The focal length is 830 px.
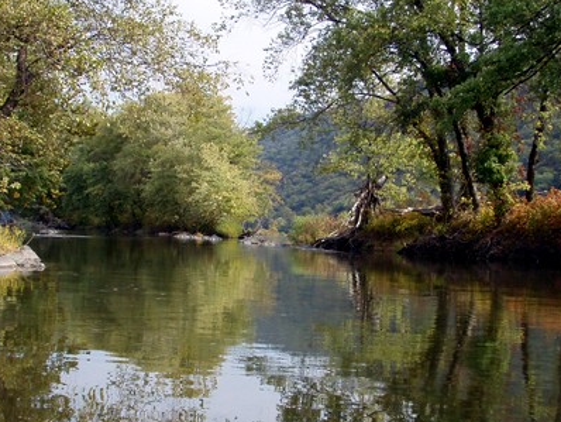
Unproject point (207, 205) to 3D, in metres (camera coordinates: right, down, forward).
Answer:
(-4.90, -0.38, 55.71)

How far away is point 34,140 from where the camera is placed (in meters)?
22.4

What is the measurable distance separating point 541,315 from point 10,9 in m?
13.8

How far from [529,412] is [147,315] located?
5.56 meters

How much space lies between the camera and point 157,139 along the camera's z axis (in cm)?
6035

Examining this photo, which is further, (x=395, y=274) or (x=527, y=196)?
(x=527, y=196)

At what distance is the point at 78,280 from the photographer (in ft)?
48.8

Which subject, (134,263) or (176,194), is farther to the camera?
(176,194)

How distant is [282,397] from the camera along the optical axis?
5750 millimetres

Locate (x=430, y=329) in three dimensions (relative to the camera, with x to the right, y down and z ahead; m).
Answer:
(1.71, 1.36, 9.61)

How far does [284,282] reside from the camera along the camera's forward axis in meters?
17.4

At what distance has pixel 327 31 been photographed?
3089 cm

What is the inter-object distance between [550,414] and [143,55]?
62.8 ft

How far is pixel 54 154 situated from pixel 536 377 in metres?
19.6

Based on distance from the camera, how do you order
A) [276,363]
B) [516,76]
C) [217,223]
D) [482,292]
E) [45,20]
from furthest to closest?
[217,223], [516,76], [45,20], [482,292], [276,363]

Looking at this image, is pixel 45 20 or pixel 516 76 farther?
pixel 516 76

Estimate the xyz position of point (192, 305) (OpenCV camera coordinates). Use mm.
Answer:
(-1235, 1320, 11571)

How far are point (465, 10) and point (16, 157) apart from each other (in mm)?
14787

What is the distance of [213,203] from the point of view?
2184 inches

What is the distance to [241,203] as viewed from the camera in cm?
5638

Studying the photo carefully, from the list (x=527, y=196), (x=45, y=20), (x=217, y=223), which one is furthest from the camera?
(x=217, y=223)

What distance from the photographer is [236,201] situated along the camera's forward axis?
56047 mm

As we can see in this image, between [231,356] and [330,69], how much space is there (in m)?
24.1
